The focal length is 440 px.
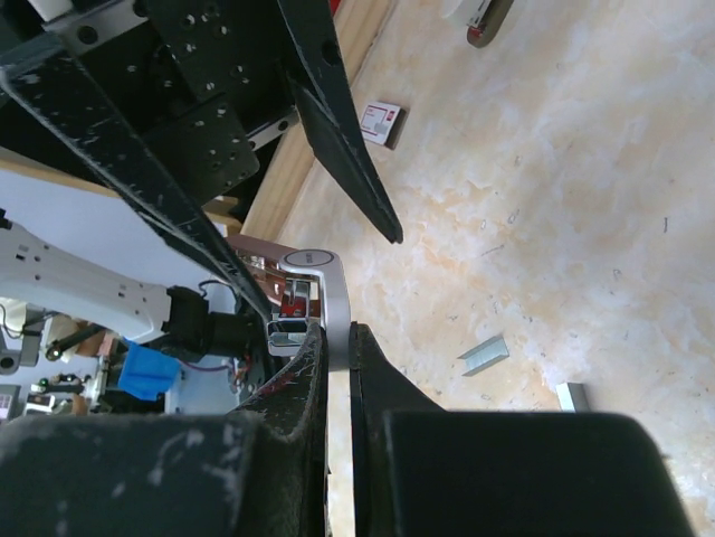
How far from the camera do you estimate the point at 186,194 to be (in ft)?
0.53

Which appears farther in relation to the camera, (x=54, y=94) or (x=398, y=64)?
(x=398, y=64)

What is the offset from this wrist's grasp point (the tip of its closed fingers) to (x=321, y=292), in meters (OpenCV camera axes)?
(-0.009, -0.013, 0.010)

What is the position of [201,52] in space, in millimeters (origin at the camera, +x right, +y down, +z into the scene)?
(-58, -82, 161)

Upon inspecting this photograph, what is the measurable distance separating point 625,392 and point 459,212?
166 millimetres

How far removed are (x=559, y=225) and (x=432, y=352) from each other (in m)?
0.13

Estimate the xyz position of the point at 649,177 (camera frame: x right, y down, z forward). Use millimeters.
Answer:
(145, -47, 215)

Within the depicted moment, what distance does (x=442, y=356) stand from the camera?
12.36 inches

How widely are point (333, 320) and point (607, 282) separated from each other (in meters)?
0.16

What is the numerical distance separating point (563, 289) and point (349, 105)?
0.16 metres

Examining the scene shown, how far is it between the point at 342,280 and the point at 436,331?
0.592ft

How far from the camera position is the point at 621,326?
0.700ft

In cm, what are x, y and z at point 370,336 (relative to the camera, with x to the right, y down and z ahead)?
(0.4, 1.9, 12.8)

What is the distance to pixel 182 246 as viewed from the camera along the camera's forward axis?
0.664ft

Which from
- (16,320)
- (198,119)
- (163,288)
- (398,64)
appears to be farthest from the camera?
(16,320)

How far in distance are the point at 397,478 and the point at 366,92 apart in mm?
506

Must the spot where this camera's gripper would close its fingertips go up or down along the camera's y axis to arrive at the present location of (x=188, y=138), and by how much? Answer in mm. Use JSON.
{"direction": "up", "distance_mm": 77}

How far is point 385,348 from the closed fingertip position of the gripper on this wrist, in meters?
0.23

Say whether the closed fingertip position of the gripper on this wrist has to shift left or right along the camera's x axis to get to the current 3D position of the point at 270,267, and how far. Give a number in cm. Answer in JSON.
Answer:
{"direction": "left", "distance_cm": 3.4}

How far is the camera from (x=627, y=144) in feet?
0.75

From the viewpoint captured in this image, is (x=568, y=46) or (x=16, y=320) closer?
(x=568, y=46)

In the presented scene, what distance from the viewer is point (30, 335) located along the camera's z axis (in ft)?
3.00

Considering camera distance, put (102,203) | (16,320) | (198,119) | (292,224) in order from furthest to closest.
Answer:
(16,320), (102,203), (292,224), (198,119)

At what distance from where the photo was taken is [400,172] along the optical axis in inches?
15.90

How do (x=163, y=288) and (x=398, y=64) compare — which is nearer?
(x=398, y=64)

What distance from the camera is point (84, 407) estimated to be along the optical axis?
2.85 meters

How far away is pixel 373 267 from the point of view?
0.41 metres
